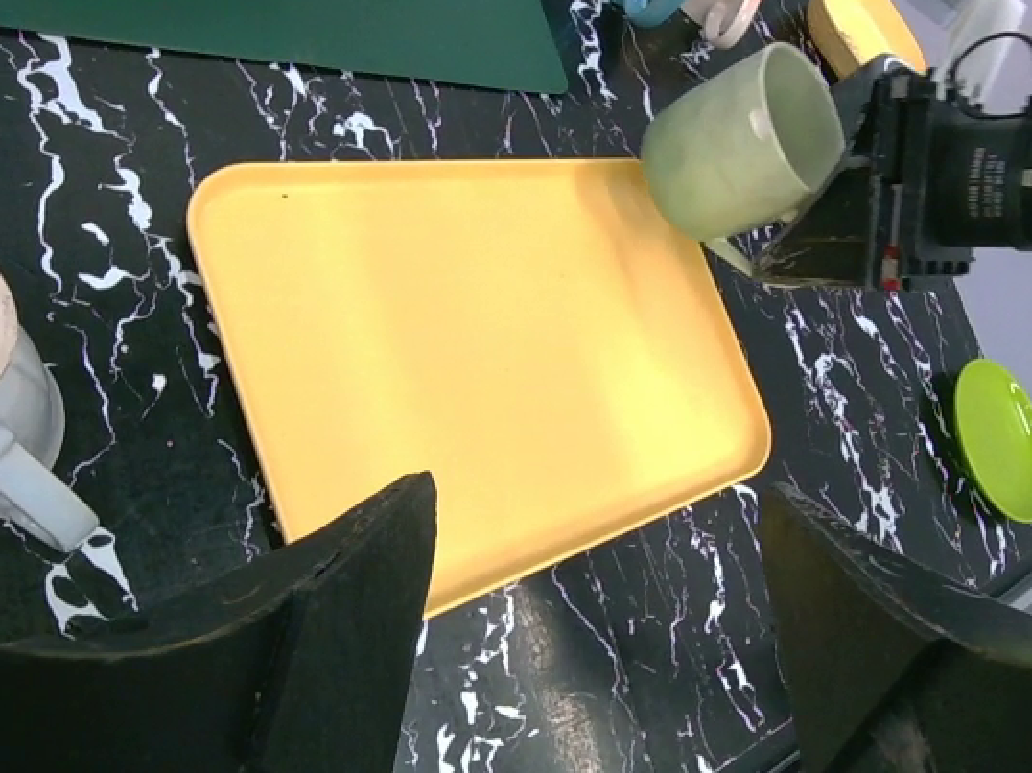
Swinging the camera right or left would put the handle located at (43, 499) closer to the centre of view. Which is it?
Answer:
left
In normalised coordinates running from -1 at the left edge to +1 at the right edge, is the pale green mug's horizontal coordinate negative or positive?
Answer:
positive
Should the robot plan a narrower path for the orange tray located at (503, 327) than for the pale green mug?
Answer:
no
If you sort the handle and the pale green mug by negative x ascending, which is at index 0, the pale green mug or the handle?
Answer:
the pale green mug
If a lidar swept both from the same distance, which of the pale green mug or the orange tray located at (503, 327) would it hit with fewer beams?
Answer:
the pale green mug
